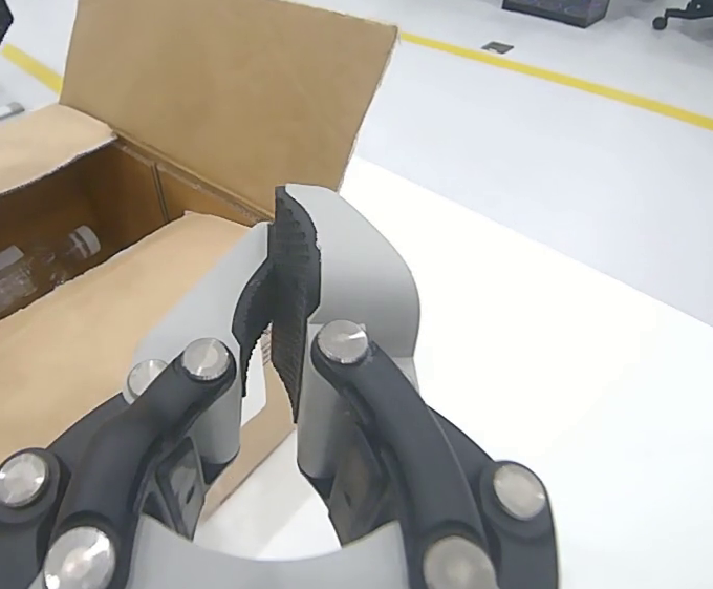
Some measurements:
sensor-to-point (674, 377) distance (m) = 0.421
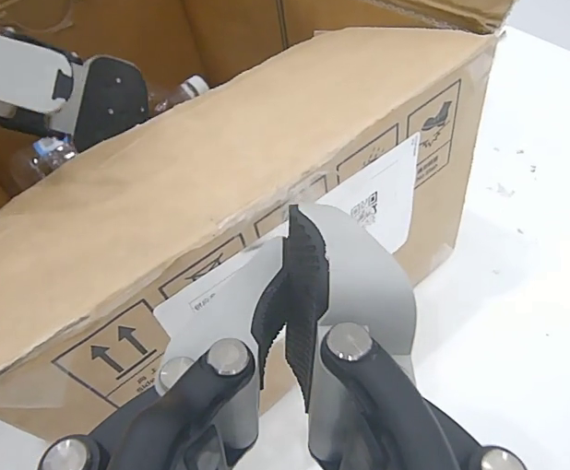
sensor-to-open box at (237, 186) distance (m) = 0.155
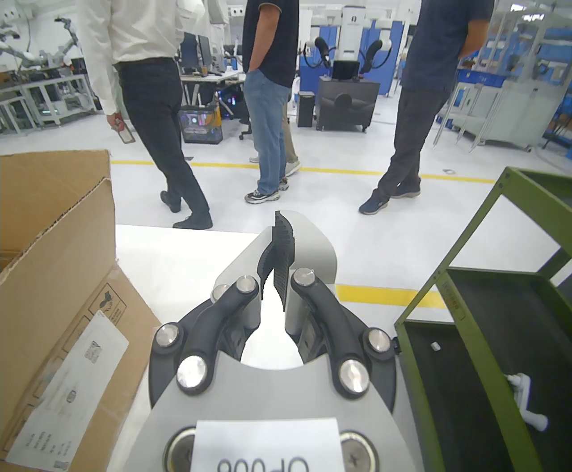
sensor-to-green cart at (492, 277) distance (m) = 0.608
